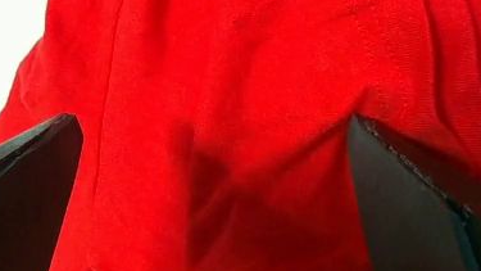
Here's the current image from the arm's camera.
Test item: indicate whether the shirt seen at x=312, y=10 is located left or right of the gripper. Right.
how far is the shirt seen at x=312, y=10 in front of gripper along the direction its pointing Around 0.031 metres.
